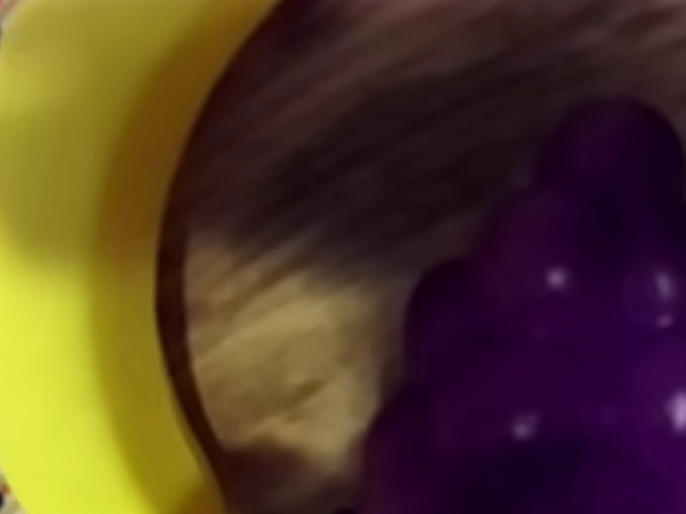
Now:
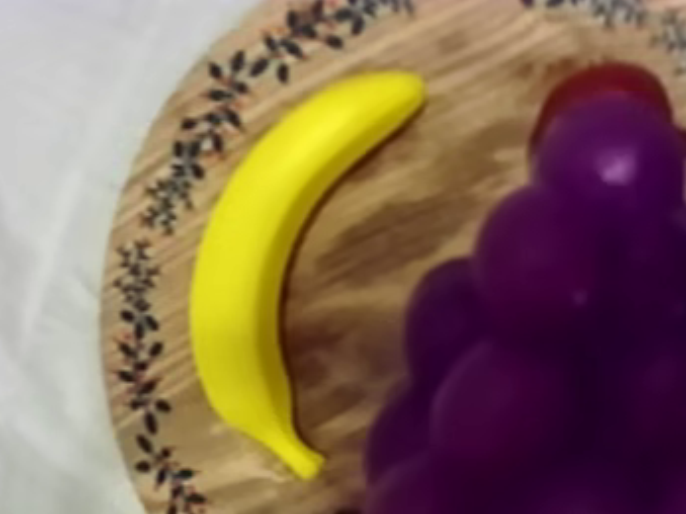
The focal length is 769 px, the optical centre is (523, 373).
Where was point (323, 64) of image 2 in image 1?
out of view
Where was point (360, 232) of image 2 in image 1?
[317, 162]
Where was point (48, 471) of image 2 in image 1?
out of view
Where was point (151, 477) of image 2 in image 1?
out of view
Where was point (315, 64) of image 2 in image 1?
out of view
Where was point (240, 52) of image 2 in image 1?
out of view
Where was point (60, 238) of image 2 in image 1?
out of view
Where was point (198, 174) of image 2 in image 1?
out of view
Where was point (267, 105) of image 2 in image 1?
out of view
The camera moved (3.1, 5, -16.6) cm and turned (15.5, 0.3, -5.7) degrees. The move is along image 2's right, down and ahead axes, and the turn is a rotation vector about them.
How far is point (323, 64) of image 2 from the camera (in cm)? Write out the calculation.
Same point in image 1: out of view, so can't triangulate
Depth ≈ 27.0 cm
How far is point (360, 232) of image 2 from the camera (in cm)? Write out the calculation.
Same point in image 1: (317, 162)
Lens distortion: too large to triangulate
Depth ≈ 28.8 cm
